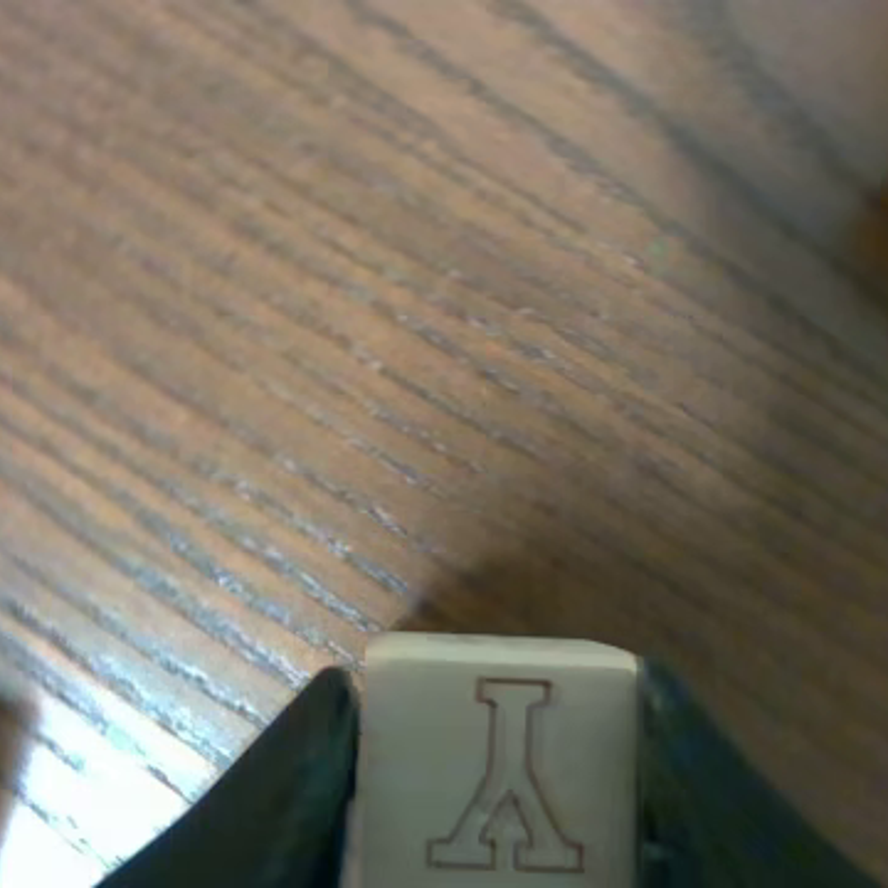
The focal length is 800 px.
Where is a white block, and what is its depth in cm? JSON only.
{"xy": [499, 716], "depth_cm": 8.3}
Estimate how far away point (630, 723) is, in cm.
8.3
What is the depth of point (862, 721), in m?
0.12
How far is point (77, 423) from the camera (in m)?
0.12
